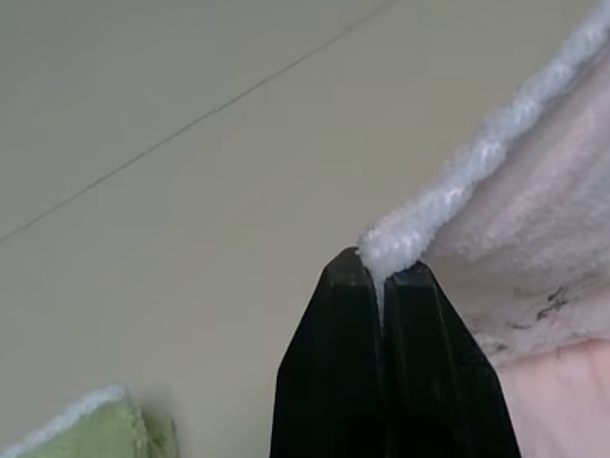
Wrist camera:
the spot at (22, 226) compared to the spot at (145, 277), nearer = The spot at (145, 277).
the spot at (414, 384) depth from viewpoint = 8.0 centimeters.
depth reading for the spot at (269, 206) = 35.8 centimeters.
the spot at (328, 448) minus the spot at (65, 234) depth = -30.9 centimeters.
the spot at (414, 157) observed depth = 35.4 centimeters.
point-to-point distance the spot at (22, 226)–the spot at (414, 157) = 25.4 centimeters.
